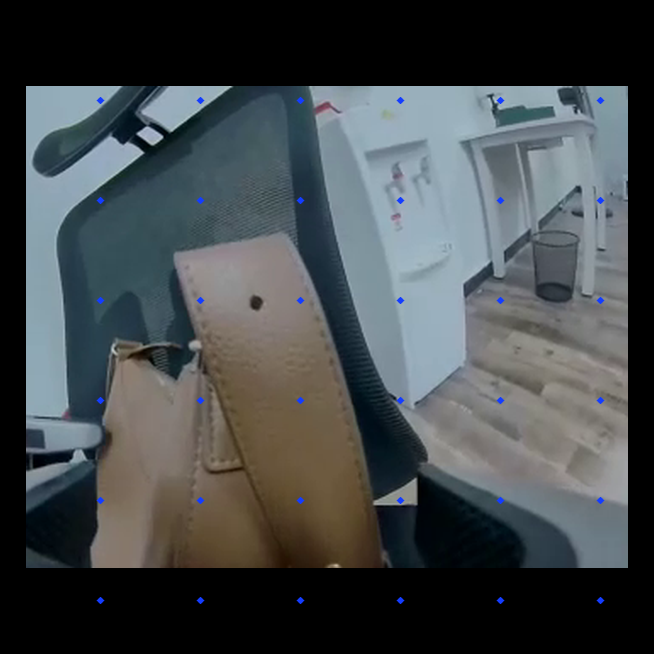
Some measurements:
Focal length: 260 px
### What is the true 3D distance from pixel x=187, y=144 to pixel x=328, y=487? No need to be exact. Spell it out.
eighteen inches

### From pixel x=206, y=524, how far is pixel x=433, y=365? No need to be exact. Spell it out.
thirty-four inches

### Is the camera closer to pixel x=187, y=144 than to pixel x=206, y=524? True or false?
false

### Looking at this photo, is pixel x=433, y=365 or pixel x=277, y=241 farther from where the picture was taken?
pixel x=433, y=365

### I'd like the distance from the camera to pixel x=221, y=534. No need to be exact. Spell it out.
three inches

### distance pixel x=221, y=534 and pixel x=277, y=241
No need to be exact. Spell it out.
four inches

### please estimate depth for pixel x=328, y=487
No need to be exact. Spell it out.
three inches

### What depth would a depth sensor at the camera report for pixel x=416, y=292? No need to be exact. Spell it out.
twenty-eight inches

